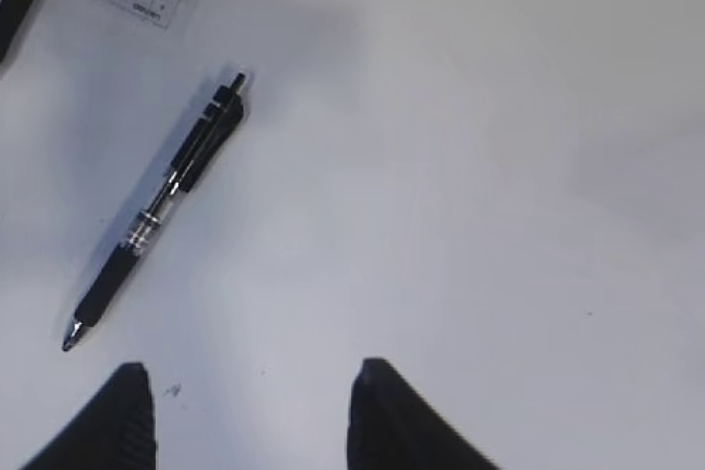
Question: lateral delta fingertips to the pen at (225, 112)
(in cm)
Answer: left by 0.6 cm

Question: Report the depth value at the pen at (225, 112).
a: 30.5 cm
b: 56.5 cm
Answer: a

